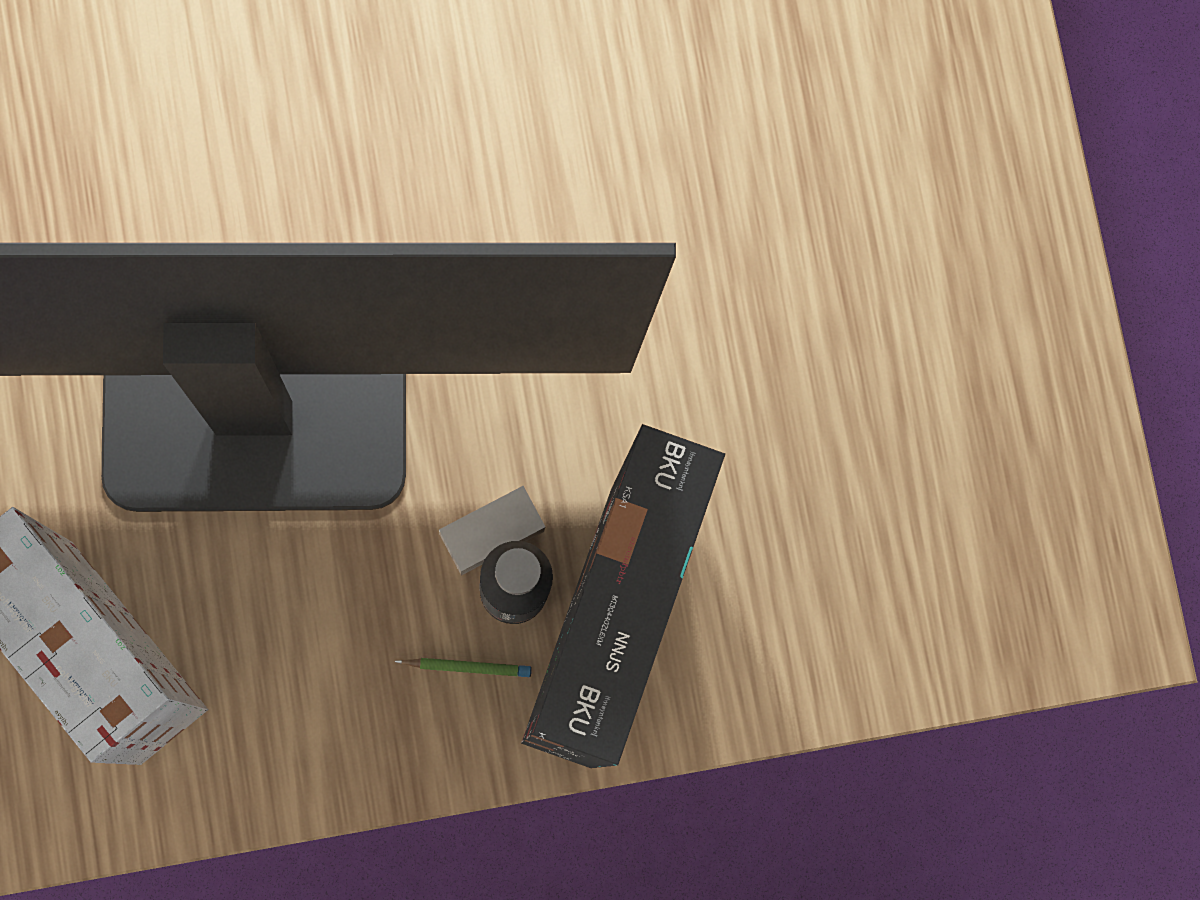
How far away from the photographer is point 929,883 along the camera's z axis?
241.2 cm

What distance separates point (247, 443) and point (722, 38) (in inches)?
18.71

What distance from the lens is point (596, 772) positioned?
1.53 meters

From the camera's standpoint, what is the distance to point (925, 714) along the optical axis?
155.3 centimetres

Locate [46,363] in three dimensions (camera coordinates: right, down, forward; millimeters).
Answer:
(-367, -57, 1405)

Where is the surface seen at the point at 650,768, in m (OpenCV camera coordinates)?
(0.037, 0.231, 1.535)

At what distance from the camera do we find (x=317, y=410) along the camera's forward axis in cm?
155.0

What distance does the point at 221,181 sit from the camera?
1.58 m

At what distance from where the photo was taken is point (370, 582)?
1.54 meters

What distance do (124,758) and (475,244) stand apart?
490mm

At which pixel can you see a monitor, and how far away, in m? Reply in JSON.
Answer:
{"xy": [303, 328], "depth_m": 1.309}

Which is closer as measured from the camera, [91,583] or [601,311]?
[601,311]

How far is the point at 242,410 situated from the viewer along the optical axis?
56.73 inches

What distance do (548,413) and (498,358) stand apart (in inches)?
6.49

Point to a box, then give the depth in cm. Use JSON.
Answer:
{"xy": [623, 599], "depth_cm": 125.8}

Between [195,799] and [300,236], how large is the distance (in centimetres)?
41.9

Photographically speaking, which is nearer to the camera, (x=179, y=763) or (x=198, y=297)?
(x=198, y=297)

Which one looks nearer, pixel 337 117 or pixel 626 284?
pixel 626 284

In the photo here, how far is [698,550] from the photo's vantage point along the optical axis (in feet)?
5.12
